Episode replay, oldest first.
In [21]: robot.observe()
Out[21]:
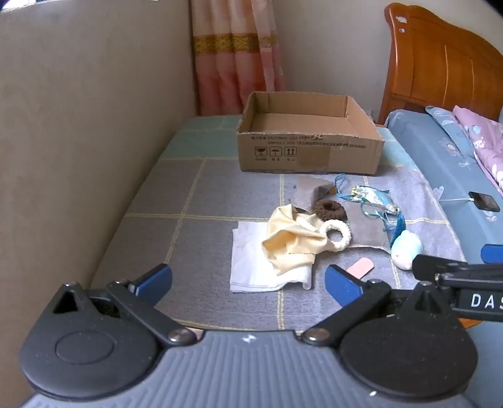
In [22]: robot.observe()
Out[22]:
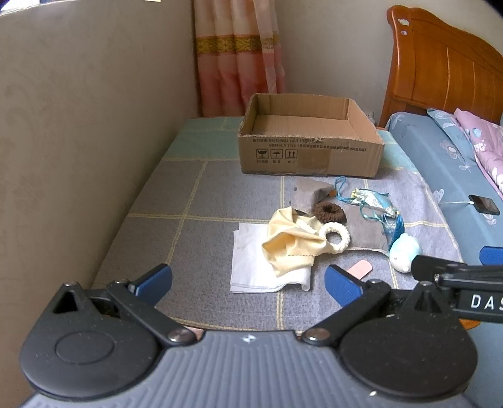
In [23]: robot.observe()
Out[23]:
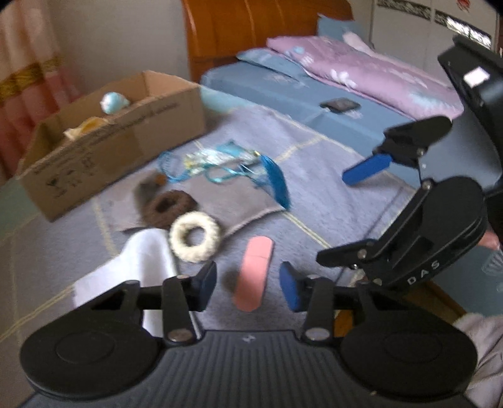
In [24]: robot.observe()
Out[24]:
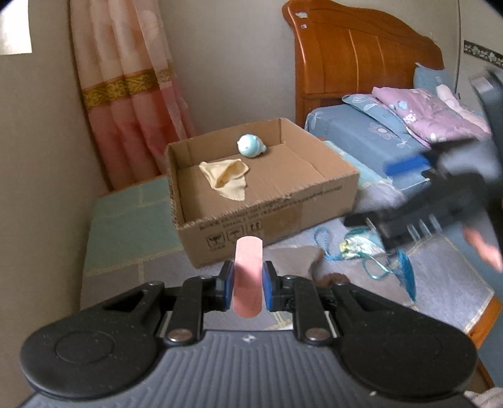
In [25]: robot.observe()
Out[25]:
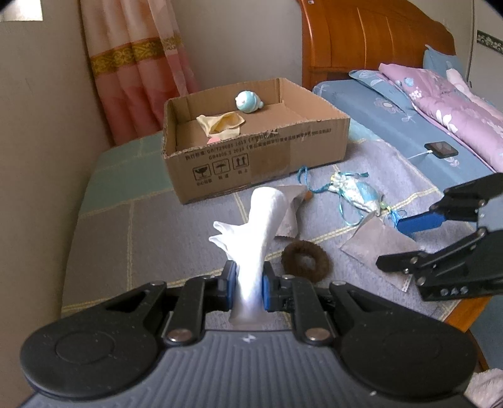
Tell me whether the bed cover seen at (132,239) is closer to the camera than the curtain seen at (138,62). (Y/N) Y
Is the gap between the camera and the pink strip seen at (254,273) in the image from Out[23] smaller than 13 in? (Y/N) Y
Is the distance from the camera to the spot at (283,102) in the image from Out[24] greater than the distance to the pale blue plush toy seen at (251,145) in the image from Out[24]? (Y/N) Y
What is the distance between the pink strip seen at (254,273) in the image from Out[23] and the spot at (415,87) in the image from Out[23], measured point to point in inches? ~35.5 in
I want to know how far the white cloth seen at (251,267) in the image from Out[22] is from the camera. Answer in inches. It's roughly 11.1 in from the lens.
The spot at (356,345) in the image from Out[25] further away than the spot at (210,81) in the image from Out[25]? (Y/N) N
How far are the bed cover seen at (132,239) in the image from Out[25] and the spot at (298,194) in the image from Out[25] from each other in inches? The distance is about 8.4 in.
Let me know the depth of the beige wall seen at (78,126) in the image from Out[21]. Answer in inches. Around 9.6 in.
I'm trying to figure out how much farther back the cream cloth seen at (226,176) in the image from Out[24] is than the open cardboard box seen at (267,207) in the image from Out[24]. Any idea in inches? Roughly 5.1 in farther from the camera.
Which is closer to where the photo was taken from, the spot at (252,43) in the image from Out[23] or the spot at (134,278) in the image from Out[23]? It looks like the spot at (134,278) in the image from Out[23] is nearer.
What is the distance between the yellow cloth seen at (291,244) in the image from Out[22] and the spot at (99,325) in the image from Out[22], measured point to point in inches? approx 9.6 in
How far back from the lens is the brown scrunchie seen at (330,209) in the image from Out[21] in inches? Estimated at 13.2 in.
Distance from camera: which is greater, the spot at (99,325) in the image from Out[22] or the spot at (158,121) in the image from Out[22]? The spot at (158,121) in the image from Out[22] is the farther one.
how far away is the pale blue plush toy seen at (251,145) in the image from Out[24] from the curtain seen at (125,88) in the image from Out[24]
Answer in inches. About 17.3 in, straight-line.
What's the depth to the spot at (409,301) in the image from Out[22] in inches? 2.7 in.
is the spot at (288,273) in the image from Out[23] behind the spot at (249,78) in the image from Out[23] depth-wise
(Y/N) N
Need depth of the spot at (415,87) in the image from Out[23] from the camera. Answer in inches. It's about 23.8 in away.
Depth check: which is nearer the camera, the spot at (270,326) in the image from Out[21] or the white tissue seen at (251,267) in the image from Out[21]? The spot at (270,326) in the image from Out[21] is the nearer one.
